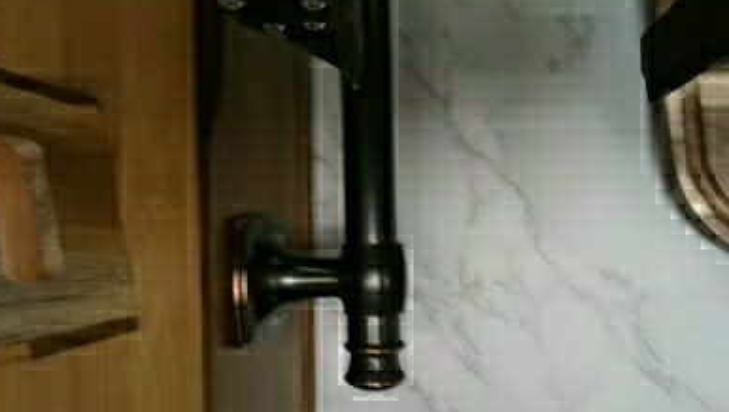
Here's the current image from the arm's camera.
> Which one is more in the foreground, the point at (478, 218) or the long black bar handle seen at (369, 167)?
The long black bar handle seen at (369, 167)
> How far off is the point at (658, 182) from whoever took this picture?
28 centimetres
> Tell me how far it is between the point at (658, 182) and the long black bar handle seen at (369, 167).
15 centimetres
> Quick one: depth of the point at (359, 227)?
23 centimetres
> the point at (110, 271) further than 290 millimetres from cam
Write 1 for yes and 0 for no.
0
